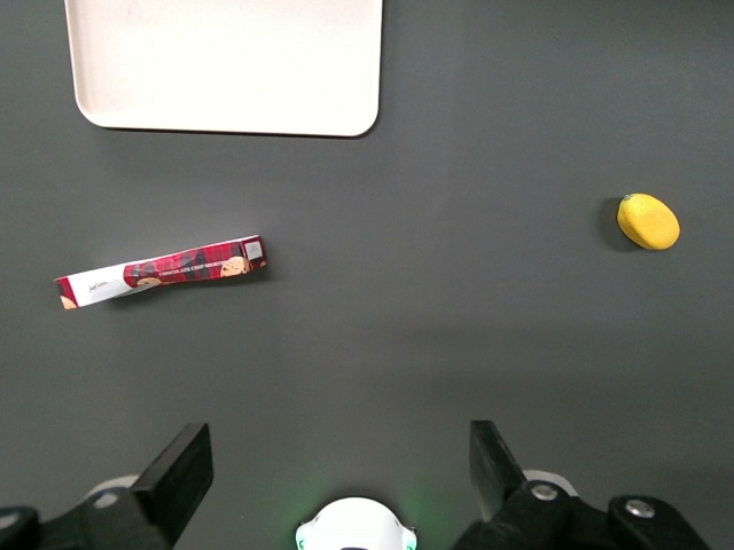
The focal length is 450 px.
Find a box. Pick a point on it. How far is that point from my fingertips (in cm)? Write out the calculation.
Where the fingertips would meet: at (337, 423), depth ~ 16.3 cm
Box: at (162, 270), depth ~ 52.1 cm
Ahead = object depth - fingertip depth = 52.1 - 16.3 = 35.8 cm
Right of the fingertips ~ -23.2 cm
Down from the fingertips ~ -6.4 cm
Total distance = sqrt(ahead**2 + right**2 + down**2) = sqrt(35.8**2 + (-23.2)**2 + (-6.4)**2) = 43.1 cm
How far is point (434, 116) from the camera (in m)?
0.528
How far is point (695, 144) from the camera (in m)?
0.537
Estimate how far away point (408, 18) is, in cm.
50.5
